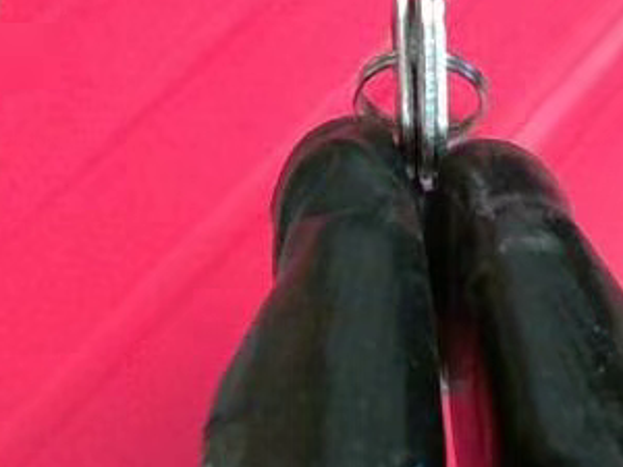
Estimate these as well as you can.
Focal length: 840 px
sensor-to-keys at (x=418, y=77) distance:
9.6 centimeters
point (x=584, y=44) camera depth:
21.3 centimeters
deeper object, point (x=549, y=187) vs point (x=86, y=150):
point (x=86, y=150)
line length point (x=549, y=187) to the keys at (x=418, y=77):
2.5 centimeters
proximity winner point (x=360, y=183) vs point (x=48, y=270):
point (x=360, y=183)
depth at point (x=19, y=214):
22.5 centimeters
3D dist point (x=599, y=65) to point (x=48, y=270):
15.1 centimeters
